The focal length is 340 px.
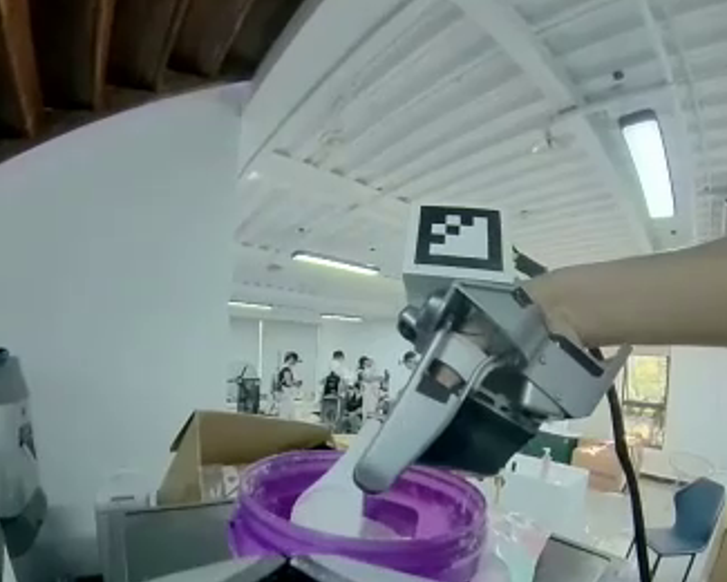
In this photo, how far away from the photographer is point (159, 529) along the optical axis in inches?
12.55

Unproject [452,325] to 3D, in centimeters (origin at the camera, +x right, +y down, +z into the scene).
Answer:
(5.2, 1.9, 20.1)

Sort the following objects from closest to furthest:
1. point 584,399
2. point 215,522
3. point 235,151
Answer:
point 584,399 < point 215,522 < point 235,151

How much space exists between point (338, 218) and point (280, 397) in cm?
302.1

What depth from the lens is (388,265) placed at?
4.36 metres

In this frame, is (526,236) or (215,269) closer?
(215,269)

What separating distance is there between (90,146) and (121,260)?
1.619ft

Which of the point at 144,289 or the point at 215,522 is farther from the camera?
the point at 144,289

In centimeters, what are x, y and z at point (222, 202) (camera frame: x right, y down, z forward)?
(-63.1, -43.7, 151.7)

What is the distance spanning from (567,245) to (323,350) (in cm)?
385.1

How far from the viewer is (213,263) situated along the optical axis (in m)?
1.46

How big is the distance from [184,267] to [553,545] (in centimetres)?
150.1

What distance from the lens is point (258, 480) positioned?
0.21m

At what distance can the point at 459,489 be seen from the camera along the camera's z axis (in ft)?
0.71

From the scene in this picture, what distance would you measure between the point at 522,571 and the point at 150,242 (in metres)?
1.51

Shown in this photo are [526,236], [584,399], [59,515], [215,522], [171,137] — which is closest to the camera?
[584,399]

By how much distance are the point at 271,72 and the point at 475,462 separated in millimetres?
1690

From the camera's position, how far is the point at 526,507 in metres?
2.28

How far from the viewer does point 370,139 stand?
2279mm

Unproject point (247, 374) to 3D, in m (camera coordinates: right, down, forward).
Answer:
(-1.852, 1.311, 5.088)

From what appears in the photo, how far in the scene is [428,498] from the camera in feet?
0.77

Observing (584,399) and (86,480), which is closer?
(584,399)

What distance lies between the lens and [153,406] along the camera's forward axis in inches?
45.74
